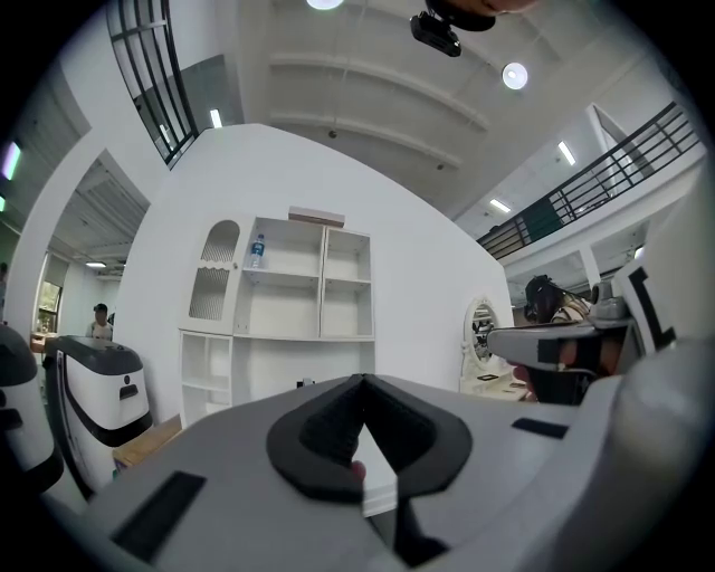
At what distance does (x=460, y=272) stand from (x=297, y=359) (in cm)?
156.7

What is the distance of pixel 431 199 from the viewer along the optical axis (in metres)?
4.67

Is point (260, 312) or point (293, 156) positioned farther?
point (293, 156)

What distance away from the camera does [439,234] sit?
1.53 meters

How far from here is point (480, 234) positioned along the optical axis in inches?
196.71

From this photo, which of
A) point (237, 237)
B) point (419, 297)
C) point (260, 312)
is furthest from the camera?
point (419, 297)

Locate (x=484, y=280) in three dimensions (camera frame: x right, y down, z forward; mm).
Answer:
(1346, -72, 1576)

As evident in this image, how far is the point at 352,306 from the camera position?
1101mm

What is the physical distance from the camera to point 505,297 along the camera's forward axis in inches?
64.99

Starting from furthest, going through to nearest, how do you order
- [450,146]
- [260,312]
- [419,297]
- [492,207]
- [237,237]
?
1. [492,207]
2. [450,146]
3. [419,297]
4. [260,312]
5. [237,237]

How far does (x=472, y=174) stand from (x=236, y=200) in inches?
218.58

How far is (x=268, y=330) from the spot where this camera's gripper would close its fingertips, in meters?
0.98

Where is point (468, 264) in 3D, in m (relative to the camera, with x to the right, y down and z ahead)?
(1.127, -0.243, 1.556)

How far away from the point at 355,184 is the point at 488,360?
207.7 cm

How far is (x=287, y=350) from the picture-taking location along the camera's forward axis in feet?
3.04

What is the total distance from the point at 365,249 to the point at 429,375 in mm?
1015

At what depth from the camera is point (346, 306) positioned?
109.0 centimetres

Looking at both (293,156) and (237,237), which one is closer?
(237,237)

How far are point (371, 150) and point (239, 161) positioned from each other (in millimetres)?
3783

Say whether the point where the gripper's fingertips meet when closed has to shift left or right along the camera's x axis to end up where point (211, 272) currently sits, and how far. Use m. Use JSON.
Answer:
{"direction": "left", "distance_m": 0.725}

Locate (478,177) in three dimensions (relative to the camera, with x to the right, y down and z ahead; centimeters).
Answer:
(337.1, -313.6, 366.9)

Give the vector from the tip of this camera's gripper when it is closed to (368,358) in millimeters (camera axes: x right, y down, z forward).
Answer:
(41, 347, 803)

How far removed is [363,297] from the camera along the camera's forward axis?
101.7cm

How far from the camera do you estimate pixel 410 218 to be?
1468 mm

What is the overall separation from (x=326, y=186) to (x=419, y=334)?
1415mm

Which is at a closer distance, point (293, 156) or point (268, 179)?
point (268, 179)

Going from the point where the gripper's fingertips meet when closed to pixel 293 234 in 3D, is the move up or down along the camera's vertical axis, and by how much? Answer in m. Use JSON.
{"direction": "up", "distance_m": 0.387}
